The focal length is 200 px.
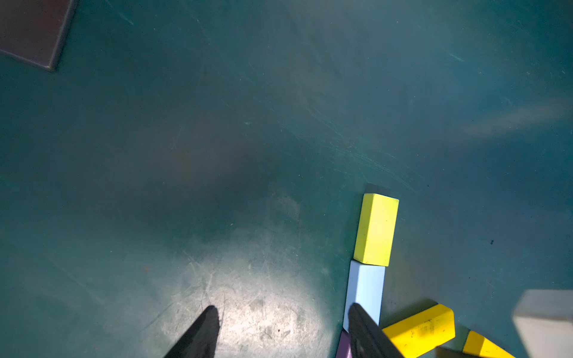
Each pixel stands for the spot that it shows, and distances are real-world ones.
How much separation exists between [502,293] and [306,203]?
0.296 metres

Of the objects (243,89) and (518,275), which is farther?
(518,275)

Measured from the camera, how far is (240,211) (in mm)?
159

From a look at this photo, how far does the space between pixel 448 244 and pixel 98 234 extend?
325mm

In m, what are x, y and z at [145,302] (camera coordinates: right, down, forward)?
(-0.097, 0.074, 0.141)

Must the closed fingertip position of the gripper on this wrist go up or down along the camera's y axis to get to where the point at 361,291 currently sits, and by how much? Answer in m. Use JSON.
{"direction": "down", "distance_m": 0.032}

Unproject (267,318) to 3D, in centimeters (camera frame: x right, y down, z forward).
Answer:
(-1.3, 9.9, 16.7)

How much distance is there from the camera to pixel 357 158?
0.189 metres

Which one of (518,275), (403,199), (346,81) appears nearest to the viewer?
(346,81)

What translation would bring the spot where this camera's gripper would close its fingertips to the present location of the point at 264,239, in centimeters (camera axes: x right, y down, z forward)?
(-1.6, -1.3, 6.9)

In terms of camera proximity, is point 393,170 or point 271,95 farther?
point 393,170

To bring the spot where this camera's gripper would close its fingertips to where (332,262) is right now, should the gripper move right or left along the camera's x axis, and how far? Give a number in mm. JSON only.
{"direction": "right", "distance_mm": 45}

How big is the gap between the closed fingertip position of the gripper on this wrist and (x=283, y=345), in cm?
10.5

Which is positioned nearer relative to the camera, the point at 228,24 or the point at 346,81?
the point at 228,24

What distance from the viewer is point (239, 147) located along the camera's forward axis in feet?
0.516

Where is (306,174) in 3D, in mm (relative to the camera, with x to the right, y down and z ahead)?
(20, -13, 174)

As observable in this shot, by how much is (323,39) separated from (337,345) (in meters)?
0.260

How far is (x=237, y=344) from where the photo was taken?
0.160 m

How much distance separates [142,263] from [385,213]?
19.7 centimetres

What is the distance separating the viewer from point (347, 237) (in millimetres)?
188

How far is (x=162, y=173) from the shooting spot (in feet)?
0.467

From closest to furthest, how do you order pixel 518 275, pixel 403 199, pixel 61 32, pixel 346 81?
pixel 61 32, pixel 346 81, pixel 403 199, pixel 518 275

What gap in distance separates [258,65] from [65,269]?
7.37 inches

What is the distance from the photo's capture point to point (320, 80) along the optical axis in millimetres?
177

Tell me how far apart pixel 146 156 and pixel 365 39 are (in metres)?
0.211

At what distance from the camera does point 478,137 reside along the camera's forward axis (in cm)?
23.7

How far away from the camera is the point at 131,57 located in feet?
0.444
